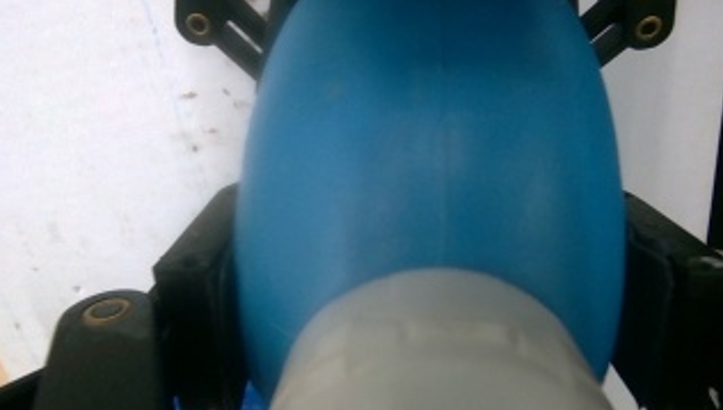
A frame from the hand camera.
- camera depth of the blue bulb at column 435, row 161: 2.6 inches
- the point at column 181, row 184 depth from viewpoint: 12.2 inches
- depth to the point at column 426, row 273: 2.5 inches
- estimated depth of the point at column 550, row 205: 2.6 inches
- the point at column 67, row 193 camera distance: 12.8 inches
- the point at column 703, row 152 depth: 10.3 inches
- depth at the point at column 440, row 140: 2.6 inches
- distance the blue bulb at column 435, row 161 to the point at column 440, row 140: 0.1 inches
